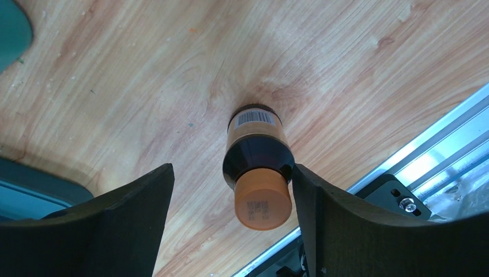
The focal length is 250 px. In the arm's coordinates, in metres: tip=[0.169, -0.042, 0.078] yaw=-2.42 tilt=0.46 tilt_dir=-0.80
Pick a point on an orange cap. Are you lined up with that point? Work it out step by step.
Orange cap: pixel (262, 196)
Spot straight below the gripper: (232, 169)
Gap right in the picture ~ 0.016 m
Gap up in the picture ~ 0.007 m, ignoring height (the point only appears below the landing spot because of the viewpoint)
Picture right, in the arm's axes = (cos(yaw), sin(yaw)) = (cos(-2.42), sin(-2.42)) = (-0.751, -0.661)
Picture up, in the arm's axes = (-sin(yaw), cos(yaw)) = (0.661, -0.751)
Move = gap right * picture right + gap up * picture up = 0.016 * (-0.751, -0.661) + 0.007 * (0.661, -0.751) = (-0.007, -0.016) m
Target = tip + move = (0.169, -0.042) + (-0.007, -0.016) = (0.162, -0.058) m
Distance to move = sqrt((-0.007)**2 + (-0.016)**2) = 0.017 m
Lined up (within 0.02 m)? 0.017 < 0.02, so yes
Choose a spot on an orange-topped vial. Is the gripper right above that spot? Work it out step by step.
Orange-topped vial: pixel (259, 163)
Spot straight below the gripper: (232, 169)
Gap right in the picture ~ 0.015 m
Gap up in the picture ~ 0.013 m
Picture right, in the arm's axes = (cos(yaw), sin(yaw)) = (cos(-2.42), sin(-2.42)) = (-0.751, -0.661)
Picture up, in the arm's axes = (-sin(yaw), cos(yaw)) = (0.661, -0.751)
Move = gap right * picture right + gap up * picture up = 0.015 * (-0.751, -0.661) + 0.013 * (0.661, -0.751) = (-0.003, -0.020) m
Target = tip + move = (0.169, -0.042) + (-0.003, -0.020) = (0.166, -0.062) m
Distance to move = sqrt((-0.003)**2 + (-0.020)**2) = 0.02022 m
Lined up (within 0.02 m)? 0.02022 >= 0.02, so no
